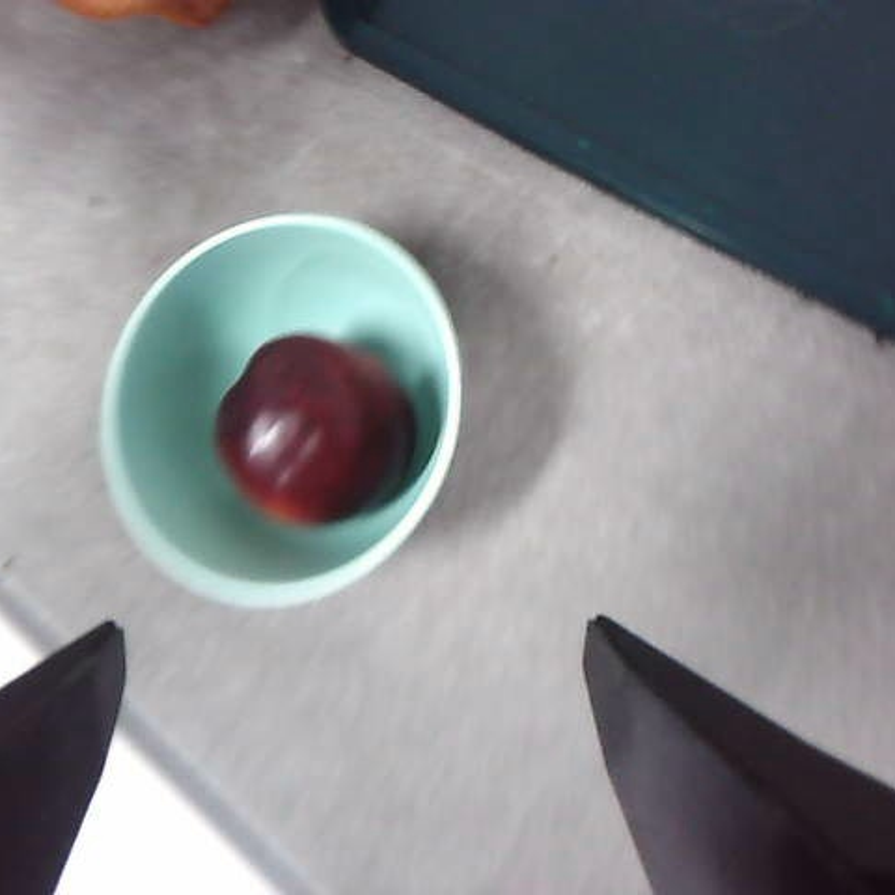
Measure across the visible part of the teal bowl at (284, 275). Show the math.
True span ≈ 12.6 cm
Opposite edges: (280, 215), (280, 605)
Span in the image = 605 − 215 = 390 px
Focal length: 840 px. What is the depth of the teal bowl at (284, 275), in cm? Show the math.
Depth = focal length × true span ÷ span in the image = 840 × 12.6 ÷ 390 = 27.1 cm
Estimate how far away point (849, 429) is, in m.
0.259
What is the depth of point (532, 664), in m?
0.279
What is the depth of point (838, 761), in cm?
8.2
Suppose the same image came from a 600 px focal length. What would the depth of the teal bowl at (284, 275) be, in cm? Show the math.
Depth = focal length × true span ÷ span in the image = 600 × 12.6 ÷ 390 = 19.4 cm
